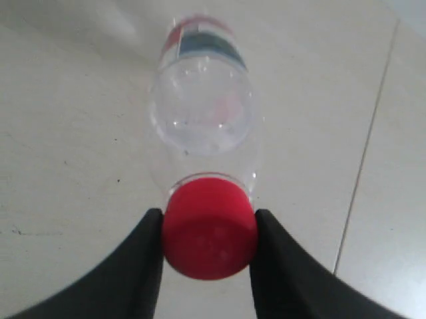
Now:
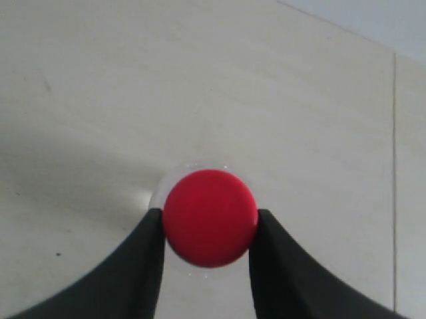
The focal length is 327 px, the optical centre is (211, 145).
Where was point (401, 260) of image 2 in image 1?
[354, 232]
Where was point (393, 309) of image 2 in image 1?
[337, 277]
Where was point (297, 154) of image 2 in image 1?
[273, 109]
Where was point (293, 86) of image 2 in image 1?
[282, 31]
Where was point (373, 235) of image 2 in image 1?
[333, 204]
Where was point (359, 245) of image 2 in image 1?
[317, 212]
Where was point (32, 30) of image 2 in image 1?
out of view
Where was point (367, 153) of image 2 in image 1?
[344, 120]
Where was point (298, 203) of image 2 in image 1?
[265, 161]
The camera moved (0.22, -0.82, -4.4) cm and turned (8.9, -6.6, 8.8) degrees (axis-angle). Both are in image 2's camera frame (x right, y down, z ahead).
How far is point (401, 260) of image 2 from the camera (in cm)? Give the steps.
Same point in image 1: (354, 232)
Lens distortion: small
With the camera's turn undone = (354, 232) rotated by (-8.9, 6.6, -8.8) degrees = (428, 267)
Shift in x = 428 - 401 = 27 px
Pixels from centre = 428 - 211 = 217 px
Depth = (focal length * move right - pixels from centre * move ahead) / shift = (327 * 0.22 - 217 * (-4.4)) / 27 = (71.94 - (-954.8)) / 27 = 1026.74 / 27 = 38.0 cm
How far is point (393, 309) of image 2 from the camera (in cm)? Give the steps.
Same point in image 1: (337, 277)
Lens distortion: small
With the camera's turn undone = (337, 277) rotated by (-8.9, 6.6, -8.8) degrees = (421, 323)
Shift in x = 421 - 393 = 28 px
Pixels from centre = 421 - 211 = 210 px
Depth = (focal length * move right - pixels from centre * move ahead) / shift = (327 * 0.22 - 210 * (-4.4)) / 28 = (71.94 - (-924)) / 28 = 995.94 / 28 = 35.6 cm
